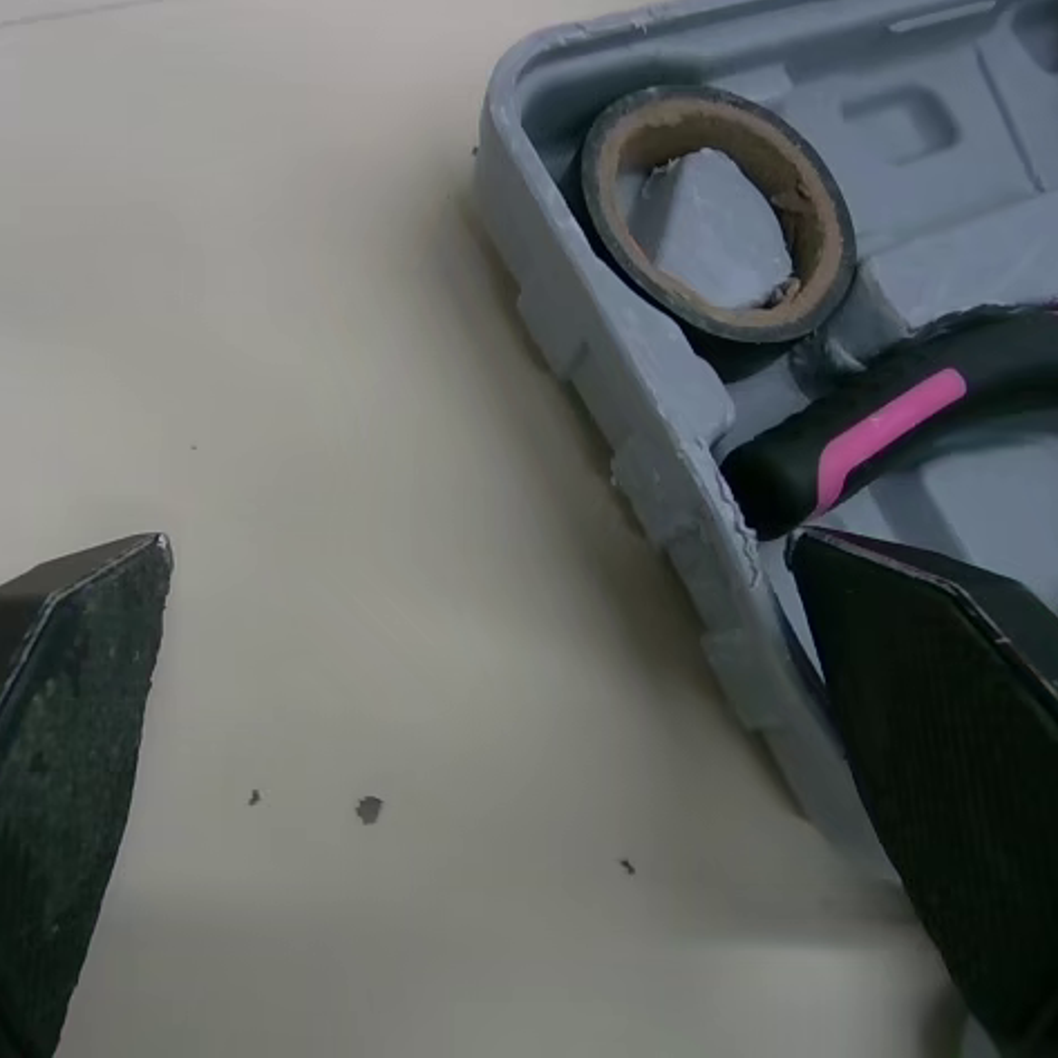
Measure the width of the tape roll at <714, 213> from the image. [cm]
~4.0 cm

